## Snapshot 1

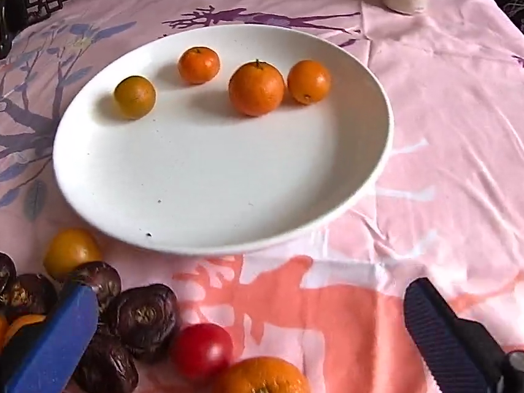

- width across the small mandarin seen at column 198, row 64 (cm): 3.8
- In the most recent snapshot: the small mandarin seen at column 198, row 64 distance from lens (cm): 32.2
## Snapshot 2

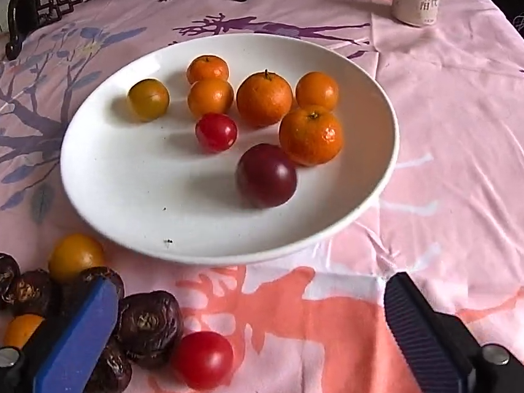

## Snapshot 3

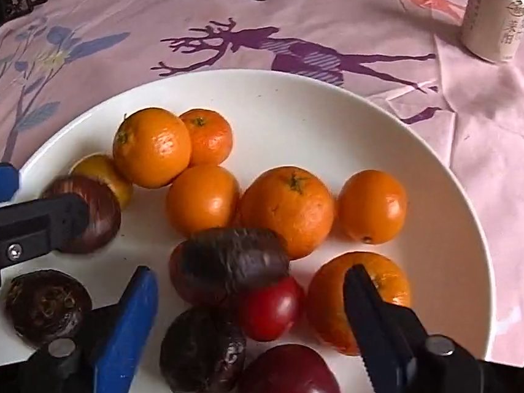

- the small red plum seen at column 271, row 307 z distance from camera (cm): 14.3
